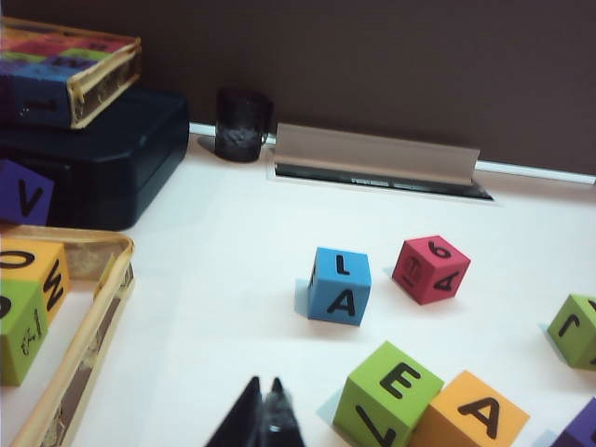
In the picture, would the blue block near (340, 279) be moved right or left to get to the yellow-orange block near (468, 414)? right
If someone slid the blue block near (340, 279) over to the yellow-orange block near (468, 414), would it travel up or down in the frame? down
